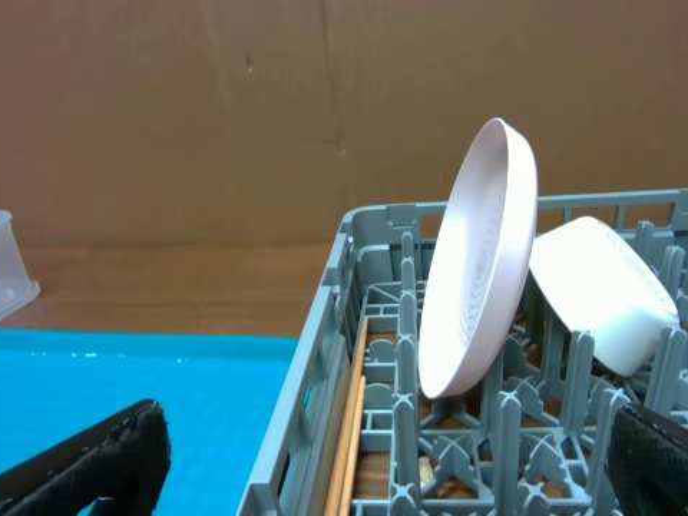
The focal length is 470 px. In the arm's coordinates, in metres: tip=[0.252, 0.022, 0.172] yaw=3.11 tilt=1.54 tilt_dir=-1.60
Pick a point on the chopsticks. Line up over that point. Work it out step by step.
Chopsticks: at (353, 416)
Spot straight below the gripper: below the picture
Gap right in the picture ~ -0.035 m
Gap up in the picture ~ 0.168 m
Picture right, in the arm's axes = (cos(yaw), sin(yaw)) = (cos(3.11), sin(3.11)) = (-1.000, 0.032)
Picture up, in the arm's axes = (-sin(yaw), cos(yaw)) = (-0.032, -1.000)
Move = gap right * picture right + gap up * picture up = -0.035 * (-1.000, 0.032) + 0.168 * (-0.032, -1.000) = (0.030, -0.169) m
New position = tip + move = (0.252, 0.022) + (0.030, -0.169) = (0.282, -0.147) m
Distance to move = sqrt(0.030**2 + (-0.169)**2) = 0.172 m
Lined up before moving (within 0.02 m)? 0.172 >= 0.02, so no
